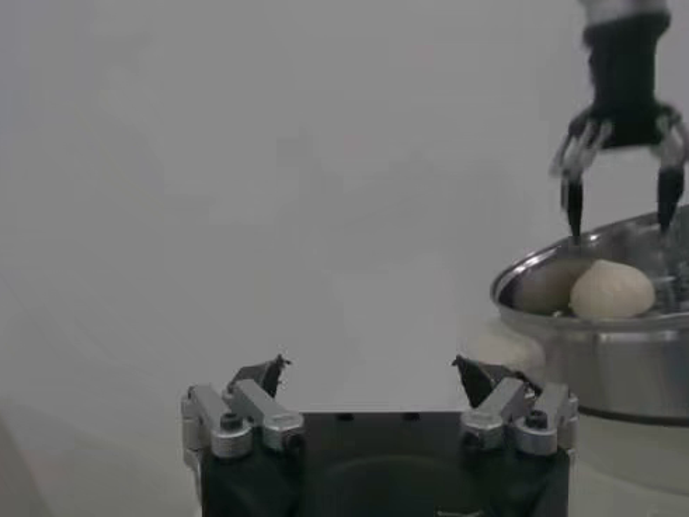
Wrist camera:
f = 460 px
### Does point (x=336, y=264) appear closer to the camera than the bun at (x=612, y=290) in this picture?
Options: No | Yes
No

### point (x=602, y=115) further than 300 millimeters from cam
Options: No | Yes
Yes

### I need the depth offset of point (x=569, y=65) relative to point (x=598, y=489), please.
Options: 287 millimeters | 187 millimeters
287 millimeters

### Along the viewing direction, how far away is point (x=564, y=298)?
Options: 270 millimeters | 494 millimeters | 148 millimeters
494 millimeters

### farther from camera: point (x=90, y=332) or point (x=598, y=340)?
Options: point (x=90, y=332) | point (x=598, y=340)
point (x=90, y=332)

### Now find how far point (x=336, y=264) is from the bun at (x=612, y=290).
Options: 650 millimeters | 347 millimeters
347 millimeters

